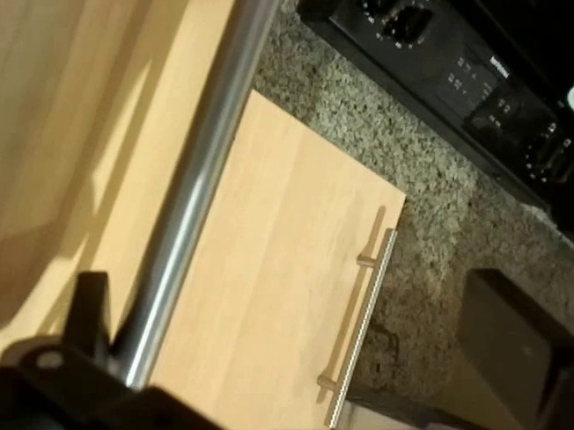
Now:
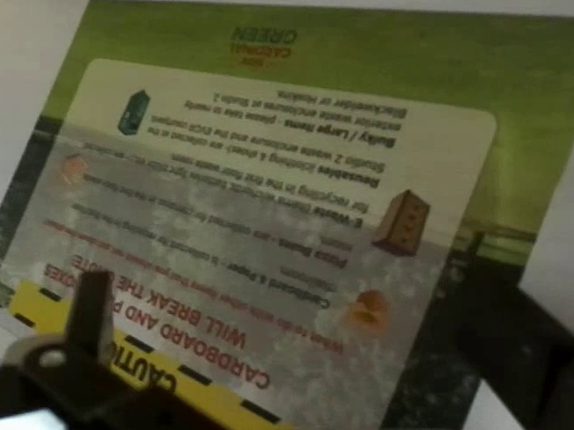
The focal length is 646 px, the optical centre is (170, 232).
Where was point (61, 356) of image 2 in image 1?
on the gripper
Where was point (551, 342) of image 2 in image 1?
on the gripper
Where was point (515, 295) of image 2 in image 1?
on the gripper
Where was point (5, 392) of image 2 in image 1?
on the gripper
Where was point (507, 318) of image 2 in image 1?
on the gripper
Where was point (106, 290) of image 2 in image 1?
on the gripper
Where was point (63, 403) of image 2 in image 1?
on the gripper
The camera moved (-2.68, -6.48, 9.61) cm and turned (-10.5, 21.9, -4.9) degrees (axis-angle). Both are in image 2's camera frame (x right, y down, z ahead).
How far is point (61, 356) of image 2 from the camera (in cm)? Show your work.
Same point in image 1: it moves with the camera, so can't triangulate
Depth by eye ~ 11.5 cm
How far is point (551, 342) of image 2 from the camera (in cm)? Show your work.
Same point in image 1: it moves with the camera, so can't triangulate
Depth by eye ~ 12.6 cm
